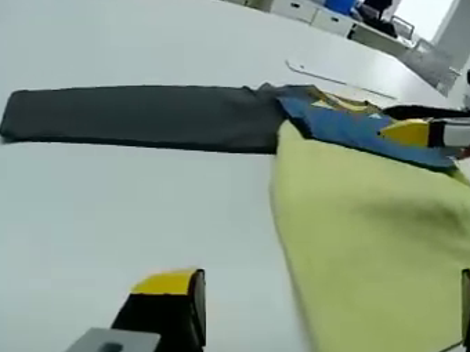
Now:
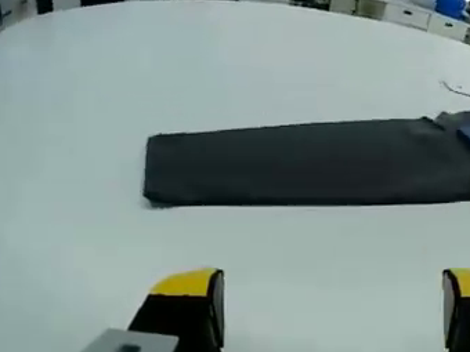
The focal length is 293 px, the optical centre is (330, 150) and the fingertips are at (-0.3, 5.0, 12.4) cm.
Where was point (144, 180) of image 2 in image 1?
[1, 122]
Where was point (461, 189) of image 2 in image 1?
[255, 145]
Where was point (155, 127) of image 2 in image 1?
[23, 85]
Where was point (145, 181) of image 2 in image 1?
[3, 122]
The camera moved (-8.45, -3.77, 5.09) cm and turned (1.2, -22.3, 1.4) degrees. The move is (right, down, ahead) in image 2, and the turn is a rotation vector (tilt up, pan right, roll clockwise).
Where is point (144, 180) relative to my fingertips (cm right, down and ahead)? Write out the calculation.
In image 1: (1, 122)
Lens distortion: too large to triangulate
Depth ~ 19.4 cm
Right of the camera ~ -14.5 cm
Down from the camera ~ 2.4 cm
Offset = (right, down, depth) - fingertips = (-14.5, 2.4, 19.4) - (-0.3, 5.0, 12.4) = (-14.2, -2.6, 7.0) cm
Between the fingers? no
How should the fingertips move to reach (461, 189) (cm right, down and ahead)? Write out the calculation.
In image 1: (255, 145)
Lens distortion: too large to triangulate
Depth ~ 26.0 cm
Right of the camera ~ 12.6 cm
Down from the camera ~ 3.7 cm
Offset = (right, down, depth) - fingertips = (12.6, 3.7, 26.0) - (-0.3, 5.0, 12.4) = (12.9, -1.3, 13.6) cm
Between the fingers? no
